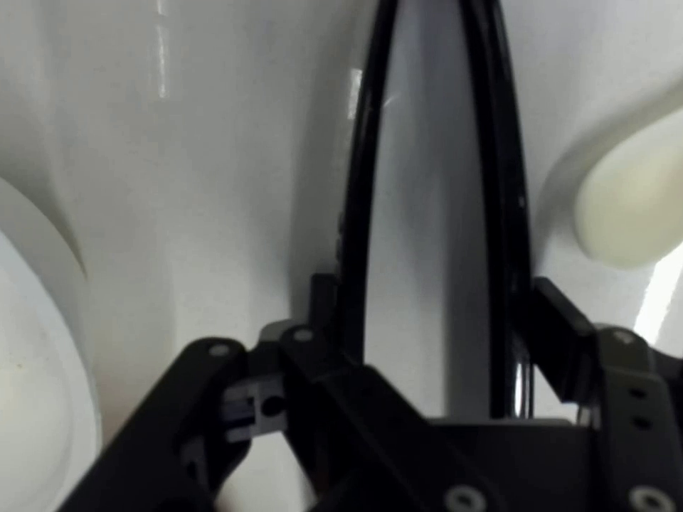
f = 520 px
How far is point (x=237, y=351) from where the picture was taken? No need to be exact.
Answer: Around 11 centimetres.
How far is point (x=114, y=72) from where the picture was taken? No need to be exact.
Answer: Around 15 centimetres.
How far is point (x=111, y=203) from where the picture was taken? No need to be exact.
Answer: Around 17 centimetres.
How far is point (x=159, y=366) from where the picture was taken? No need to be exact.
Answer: Around 19 centimetres.
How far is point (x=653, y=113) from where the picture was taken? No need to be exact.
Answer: Around 14 centimetres.
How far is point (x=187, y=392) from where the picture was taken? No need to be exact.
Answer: Around 10 centimetres.
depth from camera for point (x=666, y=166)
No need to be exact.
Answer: Around 14 centimetres.
